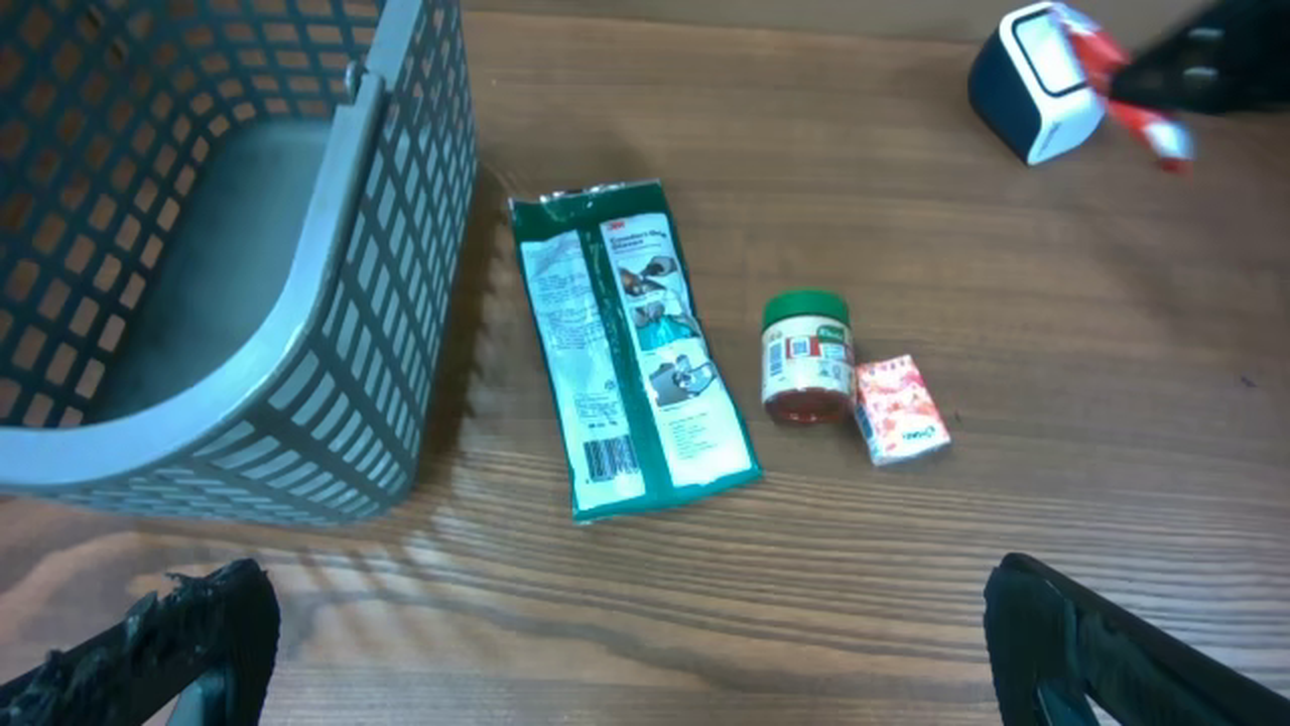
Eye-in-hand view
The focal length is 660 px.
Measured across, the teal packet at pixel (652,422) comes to 0.12 m.
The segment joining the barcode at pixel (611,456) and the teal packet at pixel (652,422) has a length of 0.04 m.
